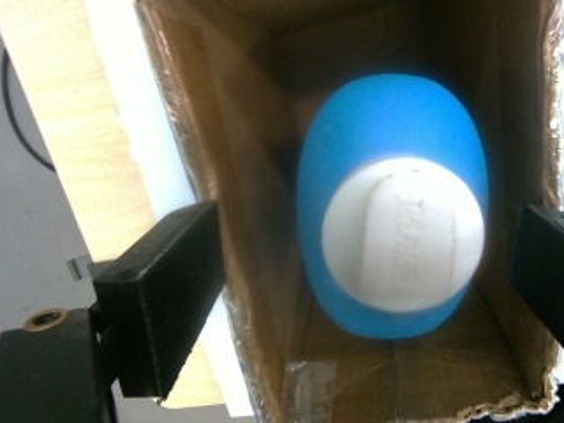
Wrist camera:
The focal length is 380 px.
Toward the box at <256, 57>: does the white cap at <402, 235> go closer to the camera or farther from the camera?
Farther.
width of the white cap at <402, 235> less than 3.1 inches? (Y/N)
Y.
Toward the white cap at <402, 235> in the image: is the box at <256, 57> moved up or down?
Down.
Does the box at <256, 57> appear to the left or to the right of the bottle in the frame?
Left.
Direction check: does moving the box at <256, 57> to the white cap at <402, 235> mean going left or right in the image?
Right.
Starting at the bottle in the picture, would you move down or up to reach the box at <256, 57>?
Up.
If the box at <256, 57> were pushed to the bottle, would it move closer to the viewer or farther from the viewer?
Closer.
